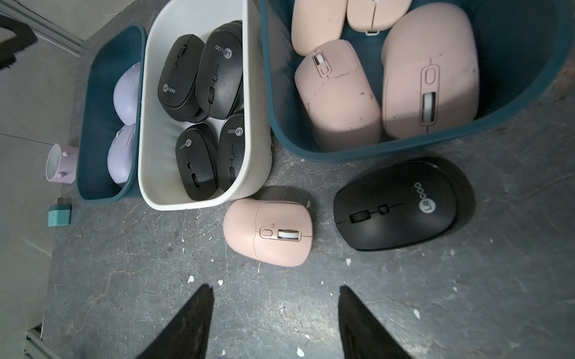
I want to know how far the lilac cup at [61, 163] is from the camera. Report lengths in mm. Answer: 442 mm.
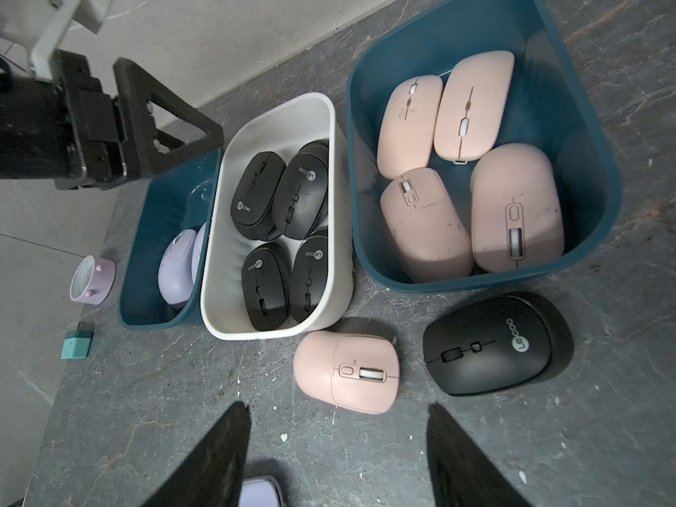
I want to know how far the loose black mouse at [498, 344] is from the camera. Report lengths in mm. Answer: 193 mm.
